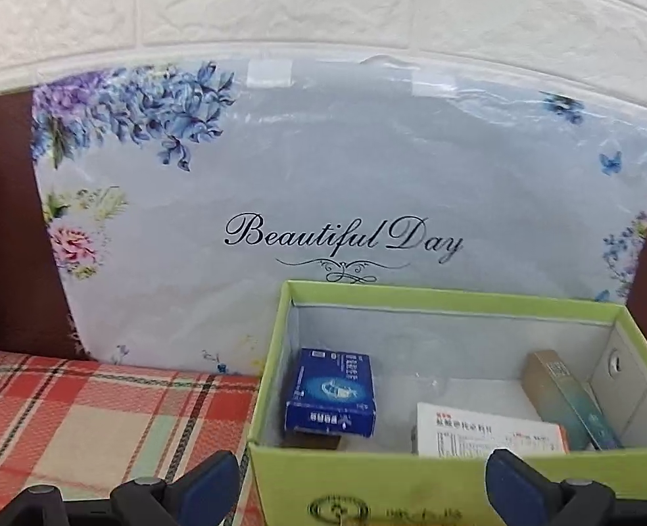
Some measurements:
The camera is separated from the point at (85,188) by 13.4in.
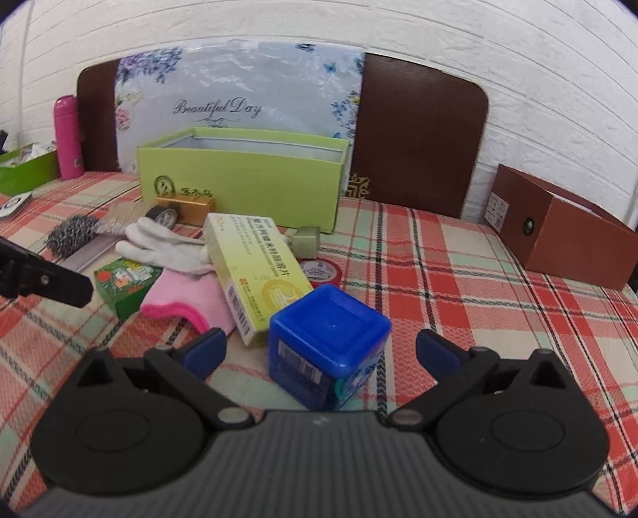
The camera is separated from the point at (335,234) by 14.2in.
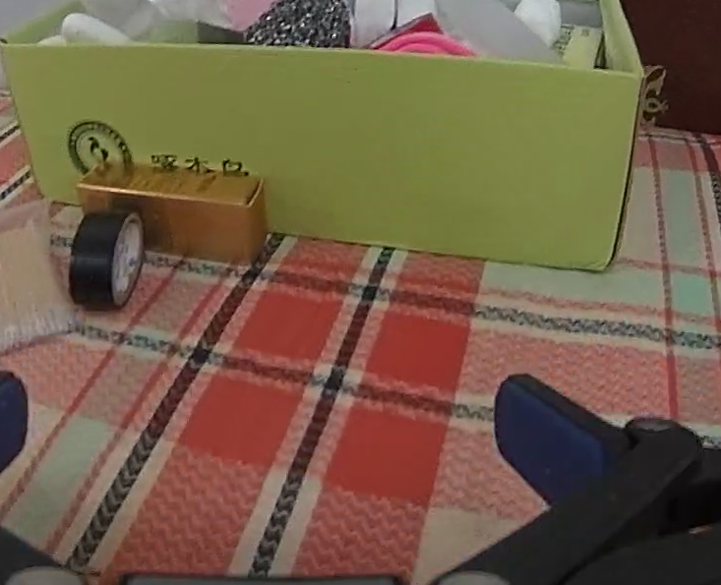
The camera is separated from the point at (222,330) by 10.7in.
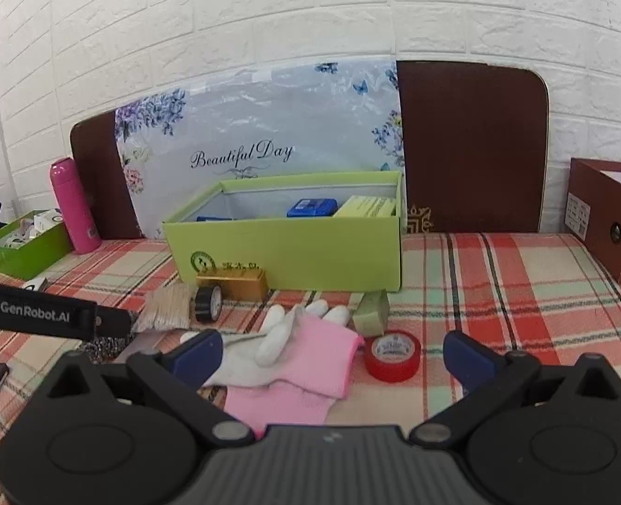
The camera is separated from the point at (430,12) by 14.2in.
